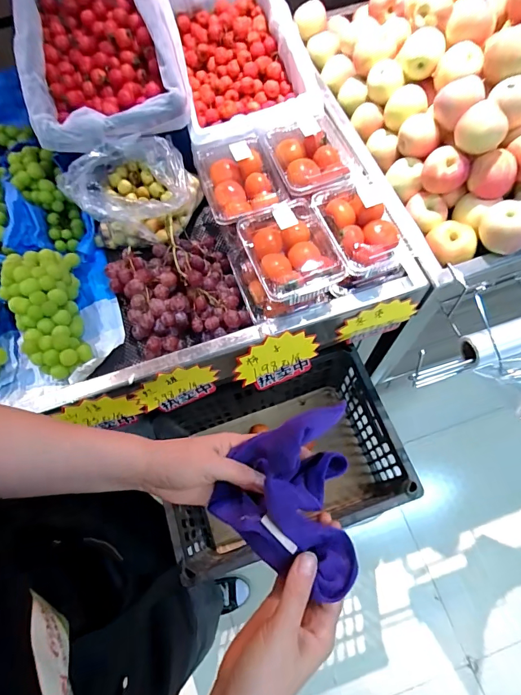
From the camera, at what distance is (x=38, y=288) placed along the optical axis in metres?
0.673

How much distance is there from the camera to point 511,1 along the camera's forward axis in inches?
30.28

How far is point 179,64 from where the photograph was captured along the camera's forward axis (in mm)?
773

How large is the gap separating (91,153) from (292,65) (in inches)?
17.97

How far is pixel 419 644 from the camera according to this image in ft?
3.758

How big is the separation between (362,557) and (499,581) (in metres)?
0.408

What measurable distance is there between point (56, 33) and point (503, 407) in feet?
5.342

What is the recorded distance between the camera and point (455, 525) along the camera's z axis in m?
1.273

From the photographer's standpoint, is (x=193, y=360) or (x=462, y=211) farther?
(x=462, y=211)

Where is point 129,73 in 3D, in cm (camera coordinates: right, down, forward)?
(-26.4, -55.2, 79.9)

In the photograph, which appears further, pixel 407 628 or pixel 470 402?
pixel 470 402

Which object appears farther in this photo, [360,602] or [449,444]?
[449,444]

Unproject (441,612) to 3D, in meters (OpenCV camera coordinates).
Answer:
(0.538, 0.787, 1.175)

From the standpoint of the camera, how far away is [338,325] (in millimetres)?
696

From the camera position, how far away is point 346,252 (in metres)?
0.652

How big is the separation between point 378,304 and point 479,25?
568mm

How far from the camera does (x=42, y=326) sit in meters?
0.670

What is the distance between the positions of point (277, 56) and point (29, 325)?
737 millimetres

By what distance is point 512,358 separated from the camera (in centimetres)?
67.8

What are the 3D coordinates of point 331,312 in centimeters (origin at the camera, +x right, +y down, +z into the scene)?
(12.1, -5.9, 67.0)

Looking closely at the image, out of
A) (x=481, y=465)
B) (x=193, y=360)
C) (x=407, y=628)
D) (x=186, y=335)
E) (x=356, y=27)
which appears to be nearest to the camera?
(x=193, y=360)

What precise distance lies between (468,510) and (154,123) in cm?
140.7

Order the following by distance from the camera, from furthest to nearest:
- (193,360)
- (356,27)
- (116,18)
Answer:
(356,27) → (116,18) → (193,360)
